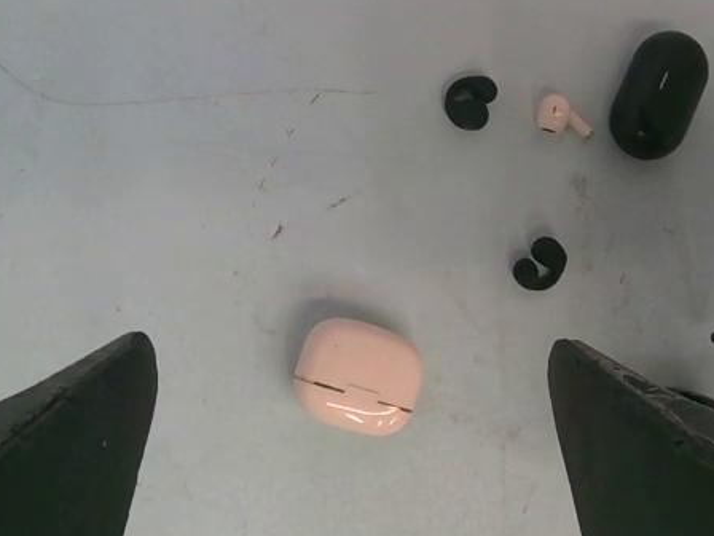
Query: What is the depth gap between the gripper fingertips and the charging case @ 359,367, along the approach direction only in mm? No need to be exact.
Result: 68 mm from the fingertips.
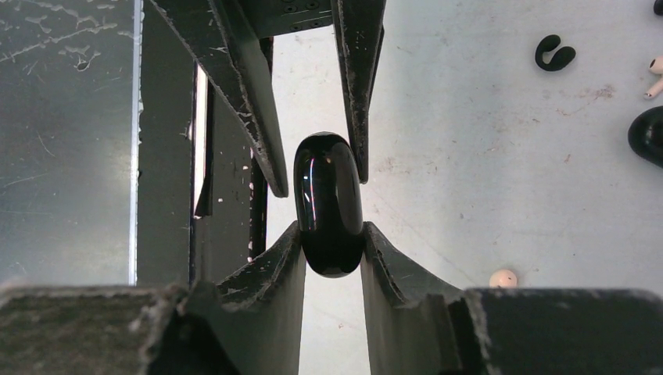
Query: What is the depth gap between the gripper fingertips and the tiny black earbud @ 564,55, along the approach direction only in mm? No need to be exact.
Result: 151 mm from the fingertips.
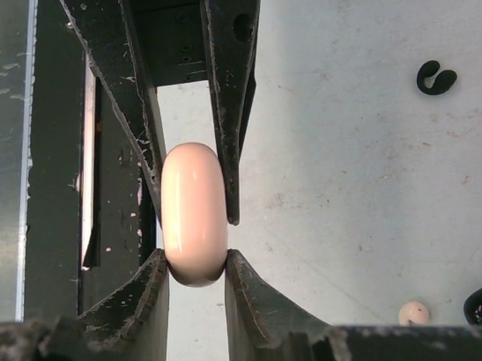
Query: What is the depth gap between the gripper fingertips and the whitish earbud @ 414,313, along the approach direction only in mm? No need to be exact.
Result: 33 mm from the fingertips.
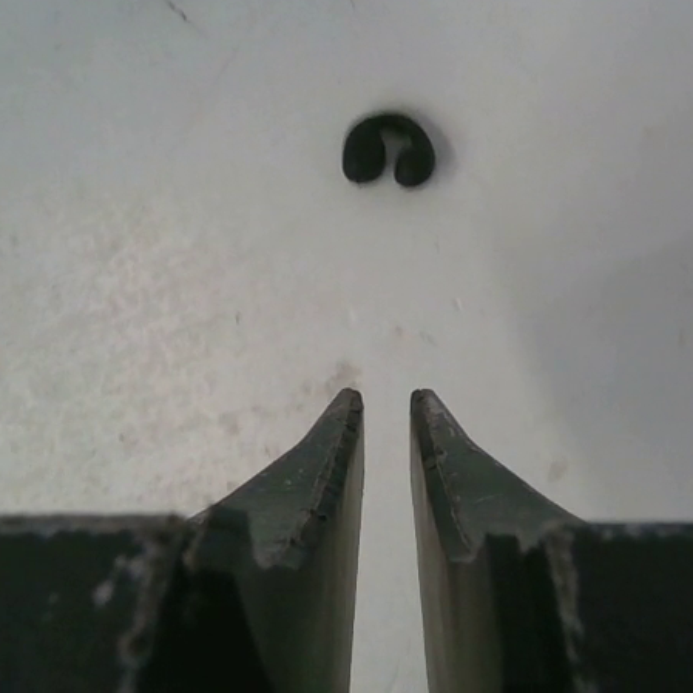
Query: What is the depth gap between the gripper fingertips and the black earbud, along the approach direction only in mm? No need to be exact.
Result: 79 mm from the fingertips.
